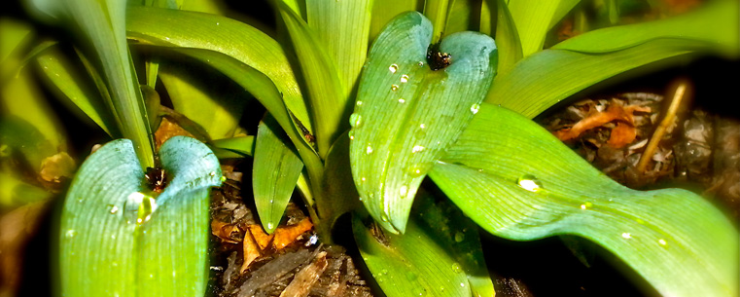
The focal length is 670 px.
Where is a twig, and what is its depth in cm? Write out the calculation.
Position in the image: (662, 126)
Edge pixels: (638, 171), (686, 81)
Span in the image = sqrt((686 - 638)^2 + (171 - 81)^2) = 102 px
Real span ≈ 5.7 cm
Distance from the camera = focal length * real span / span in the image = 670 * 5.7 / 102 = 37.4 cm
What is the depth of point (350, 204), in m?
0.299
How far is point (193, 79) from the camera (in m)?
0.329
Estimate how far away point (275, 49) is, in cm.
29.5
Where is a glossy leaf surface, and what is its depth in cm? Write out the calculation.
Position in the image: (412, 111)
Edge pixels: (370, 212), (451, 35)
Span in the image = sqrt((451 - 370)^2 + (212 - 35)^2) = 195 px
Real span ≈ 6.9 cm
Distance from the camera = focal length * real span / span in the image = 670 * 6.9 / 195 = 23.7 cm
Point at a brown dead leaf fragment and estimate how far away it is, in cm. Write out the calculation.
Position in the image: (607, 118)
Edge pixels: (554, 133), (650, 110)
Span in the image = sqrt((650 - 554)^2 + (133 - 110)^2) = 99 px
Real span ≈ 6.0 cm
Distance from the camera = focal length * real span / span in the image = 670 * 6.0 / 99 = 40.6 cm
